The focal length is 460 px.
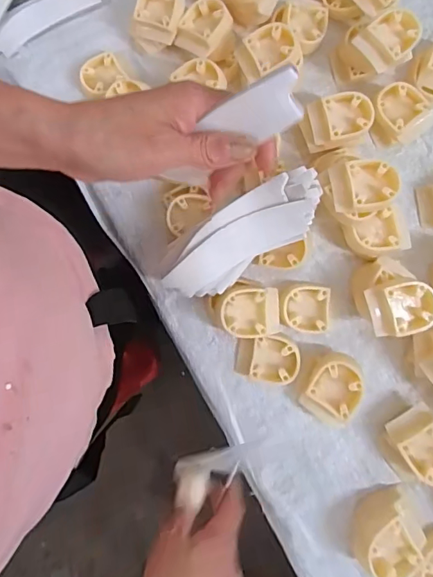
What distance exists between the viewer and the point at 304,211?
40.1 cm

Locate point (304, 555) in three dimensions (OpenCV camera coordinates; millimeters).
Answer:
(84, 231, 533)

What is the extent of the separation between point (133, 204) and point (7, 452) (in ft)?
1.00

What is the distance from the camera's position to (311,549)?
531 millimetres

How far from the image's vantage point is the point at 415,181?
49.0cm

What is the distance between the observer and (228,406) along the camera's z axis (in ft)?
1.68

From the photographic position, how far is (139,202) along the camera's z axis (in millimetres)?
493

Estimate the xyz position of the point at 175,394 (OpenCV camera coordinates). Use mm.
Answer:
(-101, 216, 1248)

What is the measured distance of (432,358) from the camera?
0.47 meters

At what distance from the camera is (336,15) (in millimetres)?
453

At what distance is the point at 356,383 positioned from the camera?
1.544ft

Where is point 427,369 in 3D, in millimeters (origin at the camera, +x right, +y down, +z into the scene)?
(199, 60, 472)

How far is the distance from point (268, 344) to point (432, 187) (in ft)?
0.78

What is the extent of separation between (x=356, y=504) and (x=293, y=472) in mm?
64

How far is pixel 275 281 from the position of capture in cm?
50.7
